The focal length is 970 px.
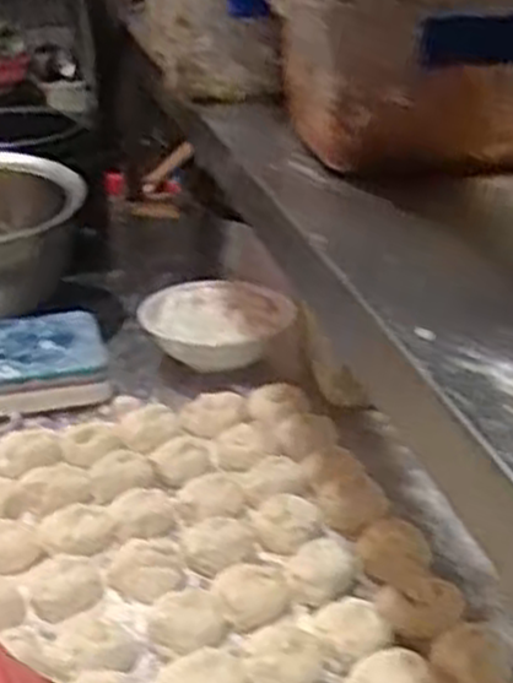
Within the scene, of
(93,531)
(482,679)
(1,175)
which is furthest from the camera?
(1,175)

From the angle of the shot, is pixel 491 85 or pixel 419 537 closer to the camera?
pixel 491 85

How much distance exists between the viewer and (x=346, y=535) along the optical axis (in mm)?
754

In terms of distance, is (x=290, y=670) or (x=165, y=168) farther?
(x=165, y=168)

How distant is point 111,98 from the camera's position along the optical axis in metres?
1.380

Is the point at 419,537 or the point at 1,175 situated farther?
the point at 1,175

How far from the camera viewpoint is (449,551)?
743mm

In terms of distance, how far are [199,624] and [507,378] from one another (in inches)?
13.29

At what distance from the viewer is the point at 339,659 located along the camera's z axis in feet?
2.047

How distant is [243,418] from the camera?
883mm

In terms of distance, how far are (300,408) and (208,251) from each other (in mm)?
355

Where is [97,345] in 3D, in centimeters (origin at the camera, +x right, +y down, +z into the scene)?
(-15.6, 0.4, 95.7)

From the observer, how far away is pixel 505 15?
569 millimetres

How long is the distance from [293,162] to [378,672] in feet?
1.112

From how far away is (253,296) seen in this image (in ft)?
3.412

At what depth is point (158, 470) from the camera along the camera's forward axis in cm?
81.6

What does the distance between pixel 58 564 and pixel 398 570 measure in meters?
0.249

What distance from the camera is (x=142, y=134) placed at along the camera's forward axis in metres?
1.382

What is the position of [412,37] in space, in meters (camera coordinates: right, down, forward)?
(0.091, -0.175, 0.587)

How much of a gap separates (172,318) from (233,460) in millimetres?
219

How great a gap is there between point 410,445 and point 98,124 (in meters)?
0.773

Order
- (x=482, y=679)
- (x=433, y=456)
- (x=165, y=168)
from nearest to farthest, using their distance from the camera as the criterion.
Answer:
(x=482, y=679)
(x=433, y=456)
(x=165, y=168)

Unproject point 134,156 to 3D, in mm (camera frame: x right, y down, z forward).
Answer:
(-175, -263, 1421)
